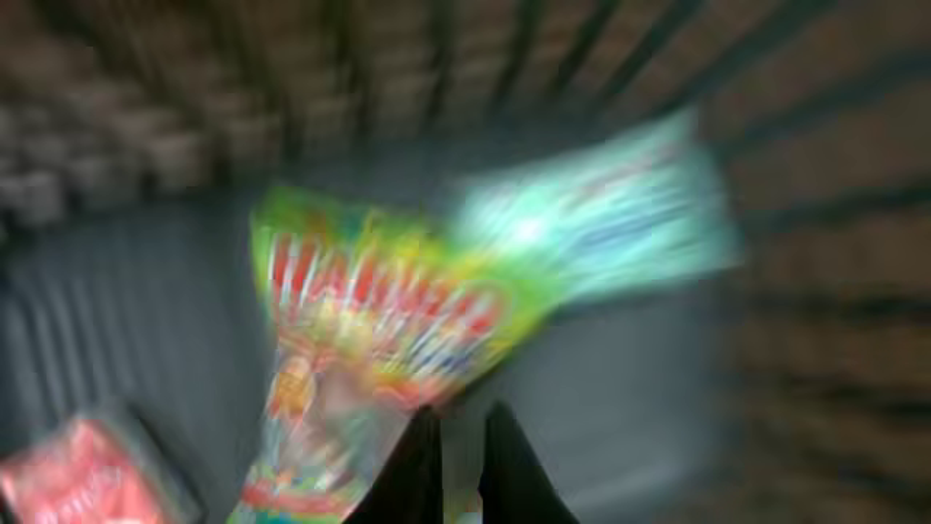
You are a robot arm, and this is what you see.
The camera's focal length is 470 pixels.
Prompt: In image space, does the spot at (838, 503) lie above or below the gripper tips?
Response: The spot at (838, 503) appears below the gripper tips in the picture.

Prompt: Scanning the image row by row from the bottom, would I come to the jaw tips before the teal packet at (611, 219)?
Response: Yes.

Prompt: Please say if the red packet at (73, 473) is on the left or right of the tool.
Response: Hmm, left.

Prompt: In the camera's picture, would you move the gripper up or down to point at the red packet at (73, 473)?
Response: The answer is down.

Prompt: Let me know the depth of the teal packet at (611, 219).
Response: I'd say 0.235 m.

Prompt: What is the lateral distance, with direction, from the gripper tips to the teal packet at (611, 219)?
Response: 0.073 m right, roughly.

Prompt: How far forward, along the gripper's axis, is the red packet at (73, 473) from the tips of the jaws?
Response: About 0.074 m along the axis.

